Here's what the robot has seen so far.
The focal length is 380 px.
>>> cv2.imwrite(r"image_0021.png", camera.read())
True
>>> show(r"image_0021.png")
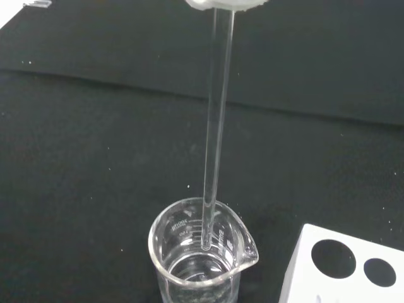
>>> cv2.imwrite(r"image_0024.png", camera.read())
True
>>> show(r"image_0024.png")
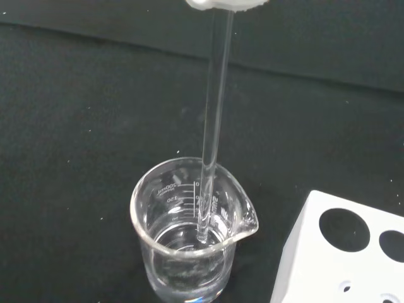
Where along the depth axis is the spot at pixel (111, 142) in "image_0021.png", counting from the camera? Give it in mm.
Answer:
456
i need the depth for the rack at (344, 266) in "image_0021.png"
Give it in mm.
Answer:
269
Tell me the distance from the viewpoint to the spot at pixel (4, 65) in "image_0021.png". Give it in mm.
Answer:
555
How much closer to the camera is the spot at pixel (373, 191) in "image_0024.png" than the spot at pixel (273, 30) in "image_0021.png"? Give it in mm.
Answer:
264
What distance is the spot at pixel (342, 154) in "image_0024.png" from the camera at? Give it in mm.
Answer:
379
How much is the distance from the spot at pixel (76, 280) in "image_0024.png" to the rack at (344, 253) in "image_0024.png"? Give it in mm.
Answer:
194
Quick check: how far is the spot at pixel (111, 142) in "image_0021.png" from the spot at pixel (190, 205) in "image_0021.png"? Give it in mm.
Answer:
197
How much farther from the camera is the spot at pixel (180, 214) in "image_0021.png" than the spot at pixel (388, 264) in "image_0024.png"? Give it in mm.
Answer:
75
